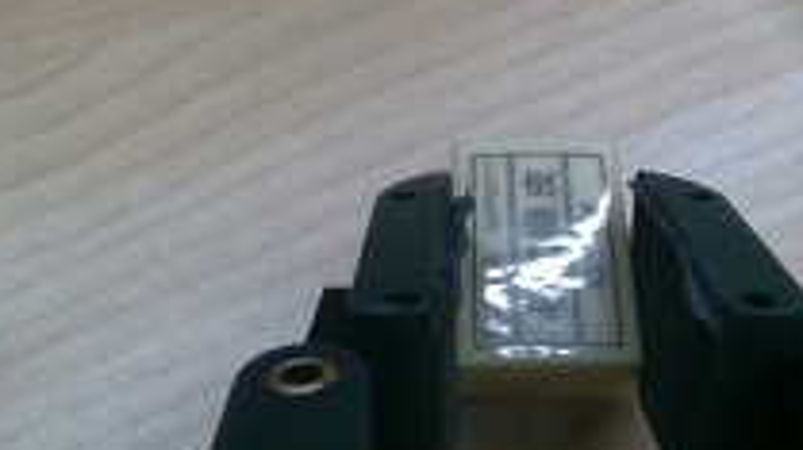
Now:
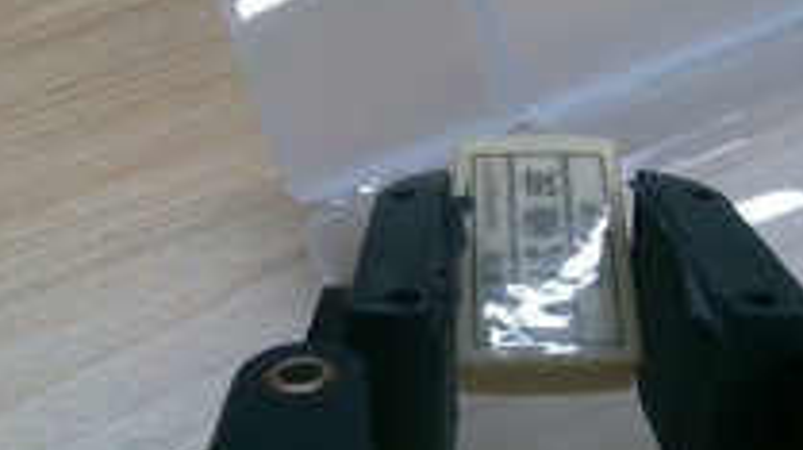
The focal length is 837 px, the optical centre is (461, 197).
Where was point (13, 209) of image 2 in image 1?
out of view
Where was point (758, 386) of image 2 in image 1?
on the gripper
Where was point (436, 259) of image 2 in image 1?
on the gripper
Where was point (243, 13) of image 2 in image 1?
out of view
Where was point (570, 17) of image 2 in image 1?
out of view
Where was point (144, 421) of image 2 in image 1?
out of view
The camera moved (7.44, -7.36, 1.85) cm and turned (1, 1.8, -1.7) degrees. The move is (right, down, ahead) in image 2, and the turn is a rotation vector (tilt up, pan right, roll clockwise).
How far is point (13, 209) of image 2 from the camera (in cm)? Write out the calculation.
Match in image 1: out of view, so can't triangulate
Depth by eye ≈ 15.8 cm
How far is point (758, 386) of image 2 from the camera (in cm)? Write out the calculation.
Match in image 1: it moves with the camera, so can't triangulate
Depth by eye ≈ 7.5 cm
